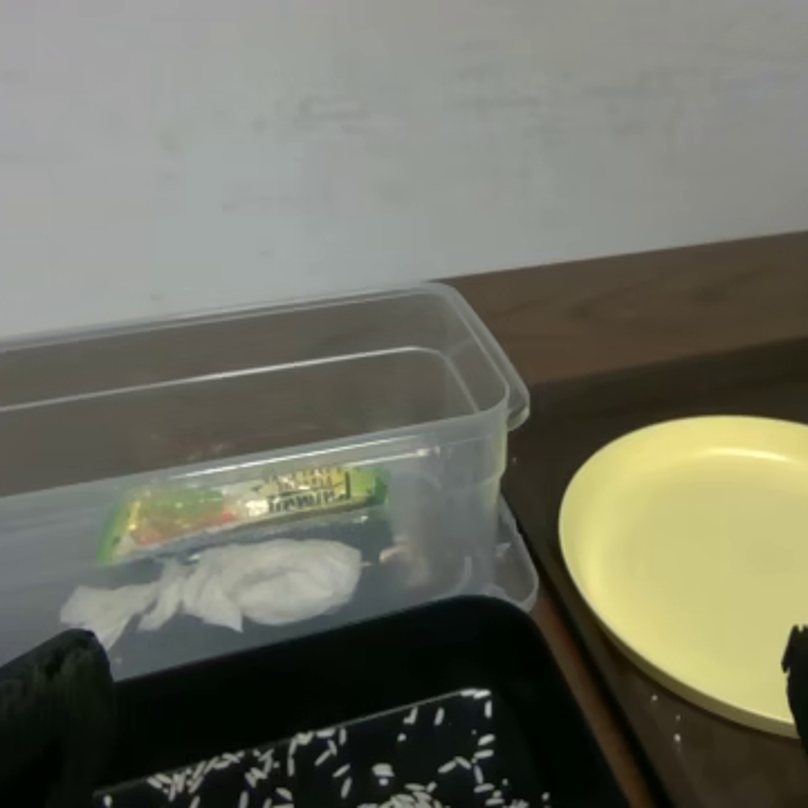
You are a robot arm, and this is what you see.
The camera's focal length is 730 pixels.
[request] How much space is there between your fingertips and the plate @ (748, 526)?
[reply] ~11.3 inches
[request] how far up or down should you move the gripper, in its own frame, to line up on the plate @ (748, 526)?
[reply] down: 5.1 inches
